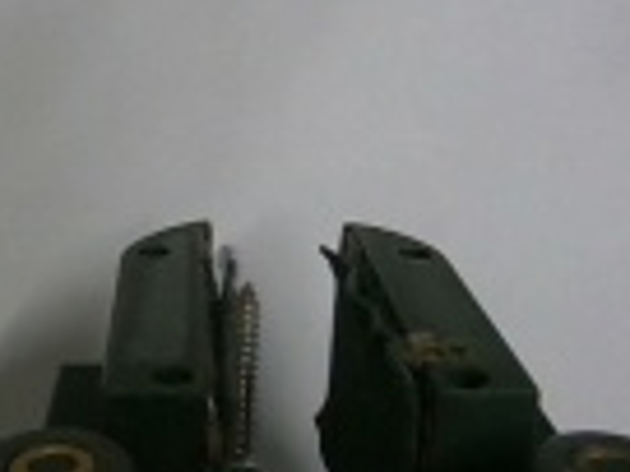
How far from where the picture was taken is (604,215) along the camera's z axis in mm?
140

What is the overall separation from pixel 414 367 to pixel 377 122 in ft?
0.204

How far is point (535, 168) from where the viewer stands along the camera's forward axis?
13.9 centimetres

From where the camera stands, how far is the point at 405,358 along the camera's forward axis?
0.079m

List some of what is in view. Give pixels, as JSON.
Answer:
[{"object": "small screw", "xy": [243, 386]}]

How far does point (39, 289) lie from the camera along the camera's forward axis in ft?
0.365

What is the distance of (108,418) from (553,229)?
8.1cm

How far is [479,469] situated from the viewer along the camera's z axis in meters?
0.076

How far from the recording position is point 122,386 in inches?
2.81

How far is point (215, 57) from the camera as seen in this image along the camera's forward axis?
5.15 inches

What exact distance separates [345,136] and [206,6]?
0.025 metres

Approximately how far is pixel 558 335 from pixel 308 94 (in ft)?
0.144

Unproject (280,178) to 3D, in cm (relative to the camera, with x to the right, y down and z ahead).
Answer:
(-0.5, -0.7, 12.7)

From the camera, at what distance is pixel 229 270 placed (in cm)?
11.9

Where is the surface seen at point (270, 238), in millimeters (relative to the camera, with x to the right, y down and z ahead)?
(-6, 0, 123)
